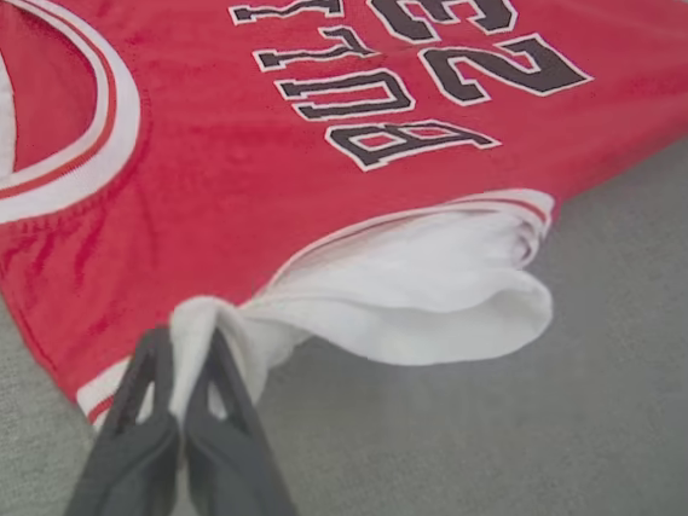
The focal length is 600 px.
* **depth to the point at (428, 308):** 140 millimetres
* **depth reading for the point at (110, 170):** 218 millimetres
* **distance from camera to the point at (134, 19):** 273 millimetres
* **the point at (319, 208) camera range:** 243 millimetres
* **direct distance the point at (319, 208)–the point at (549, 272):** 107 millimetres
* **the point at (134, 19) to the point at (489, 446) dist:** 241 millimetres
